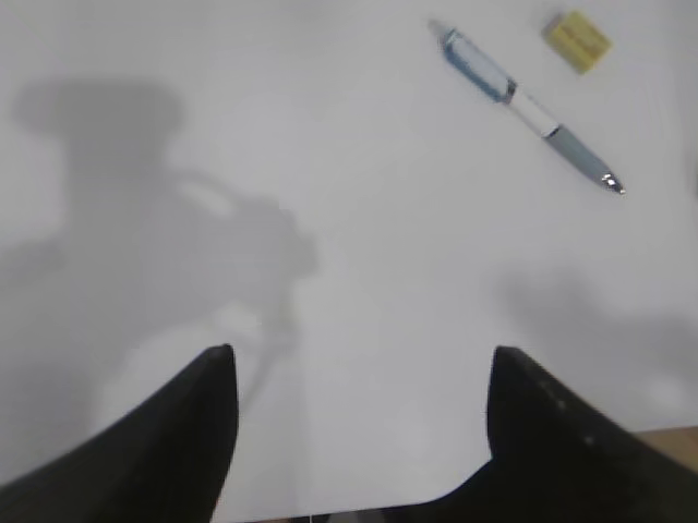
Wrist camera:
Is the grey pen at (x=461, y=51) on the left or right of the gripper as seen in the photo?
right
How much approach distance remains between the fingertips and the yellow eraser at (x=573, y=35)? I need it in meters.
0.236 meters
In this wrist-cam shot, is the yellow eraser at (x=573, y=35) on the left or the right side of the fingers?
right
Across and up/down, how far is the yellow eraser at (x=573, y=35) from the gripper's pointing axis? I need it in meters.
0.126 meters right, 0.072 meters up
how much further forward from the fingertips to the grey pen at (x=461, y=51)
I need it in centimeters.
22.6 centimeters
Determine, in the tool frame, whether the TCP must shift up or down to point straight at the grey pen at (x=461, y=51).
up
